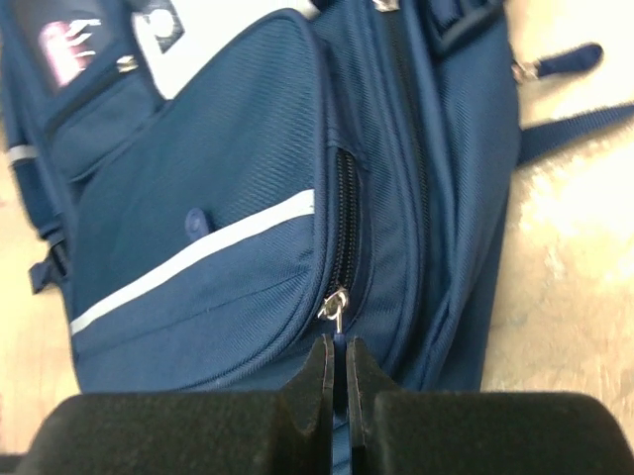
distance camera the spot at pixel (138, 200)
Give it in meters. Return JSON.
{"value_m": 0.253}
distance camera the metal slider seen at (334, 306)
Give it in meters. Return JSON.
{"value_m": 0.151}
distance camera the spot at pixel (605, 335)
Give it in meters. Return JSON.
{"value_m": 0.192}
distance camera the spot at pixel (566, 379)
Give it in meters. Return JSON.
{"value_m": 0.200}
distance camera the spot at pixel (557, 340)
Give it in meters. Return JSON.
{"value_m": 0.203}
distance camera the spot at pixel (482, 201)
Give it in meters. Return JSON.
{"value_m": 0.168}
